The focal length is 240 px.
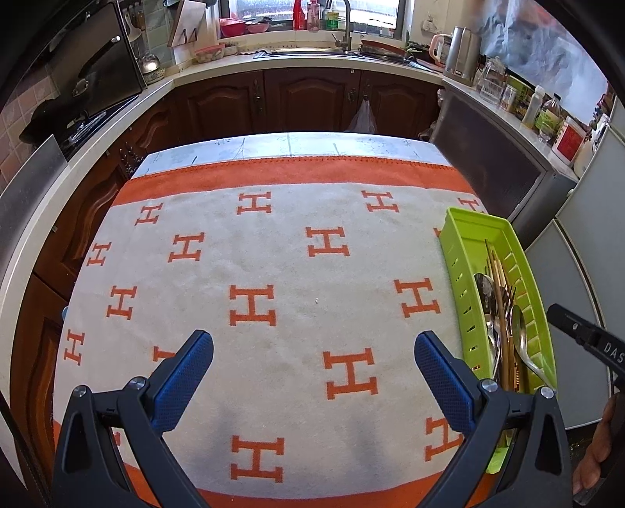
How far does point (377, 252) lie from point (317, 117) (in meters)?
0.815

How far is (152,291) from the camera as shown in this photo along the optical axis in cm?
23.6

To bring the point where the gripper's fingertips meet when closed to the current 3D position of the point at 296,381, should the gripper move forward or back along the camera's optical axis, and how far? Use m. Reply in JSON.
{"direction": "forward", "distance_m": 0.063}

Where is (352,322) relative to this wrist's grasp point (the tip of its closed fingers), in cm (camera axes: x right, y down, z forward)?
(4.0, 2.0, 9.5)

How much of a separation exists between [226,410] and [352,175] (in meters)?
0.350

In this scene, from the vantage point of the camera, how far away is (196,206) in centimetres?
31.0

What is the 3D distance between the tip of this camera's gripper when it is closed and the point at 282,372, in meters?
0.094

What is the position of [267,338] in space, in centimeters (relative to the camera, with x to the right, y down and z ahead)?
(-4.0, 6.8, 21.5)

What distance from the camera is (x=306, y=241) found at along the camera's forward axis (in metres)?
0.277

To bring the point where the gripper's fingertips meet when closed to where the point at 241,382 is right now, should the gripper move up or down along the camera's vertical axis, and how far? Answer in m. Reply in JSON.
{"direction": "down", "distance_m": 0.070}

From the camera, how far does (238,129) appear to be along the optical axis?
32.97 inches

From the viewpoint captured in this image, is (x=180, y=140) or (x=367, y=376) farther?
(x=180, y=140)

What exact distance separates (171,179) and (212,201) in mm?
122

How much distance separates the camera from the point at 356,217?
30.1 centimetres

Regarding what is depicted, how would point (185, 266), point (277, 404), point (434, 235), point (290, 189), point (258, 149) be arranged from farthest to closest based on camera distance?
point (258, 149) → point (290, 189) → point (434, 235) → point (185, 266) → point (277, 404)

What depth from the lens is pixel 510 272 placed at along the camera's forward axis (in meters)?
0.244

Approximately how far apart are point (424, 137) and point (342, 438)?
1.167 m

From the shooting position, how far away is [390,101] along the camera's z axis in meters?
0.786

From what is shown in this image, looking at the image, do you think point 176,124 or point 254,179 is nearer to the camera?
point 254,179

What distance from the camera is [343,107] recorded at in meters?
0.809

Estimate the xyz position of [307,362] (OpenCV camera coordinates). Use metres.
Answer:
(-0.003, 0.087, 0.204)

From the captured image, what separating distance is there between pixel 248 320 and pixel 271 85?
871 millimetres

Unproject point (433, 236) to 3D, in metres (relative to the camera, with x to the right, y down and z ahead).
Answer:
(0.162, -0.038, 0.289)

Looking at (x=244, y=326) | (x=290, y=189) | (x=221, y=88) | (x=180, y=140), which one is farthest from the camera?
(x=180, y=140)

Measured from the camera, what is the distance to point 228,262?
0.260 meters

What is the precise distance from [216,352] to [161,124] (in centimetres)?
81.6

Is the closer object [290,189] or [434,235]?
[434,235]
